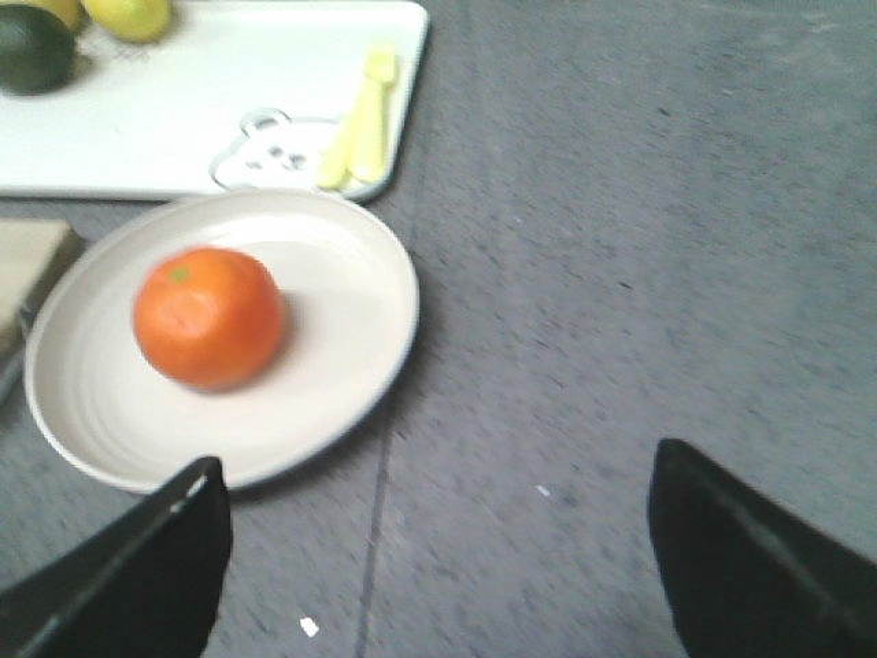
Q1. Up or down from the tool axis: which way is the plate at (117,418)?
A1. It's down.

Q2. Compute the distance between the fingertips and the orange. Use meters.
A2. About 0.227 m.

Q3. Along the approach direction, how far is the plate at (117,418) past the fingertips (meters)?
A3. Close to 0.199 m.

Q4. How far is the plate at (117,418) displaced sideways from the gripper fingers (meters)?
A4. 0.159 m left, roughly.

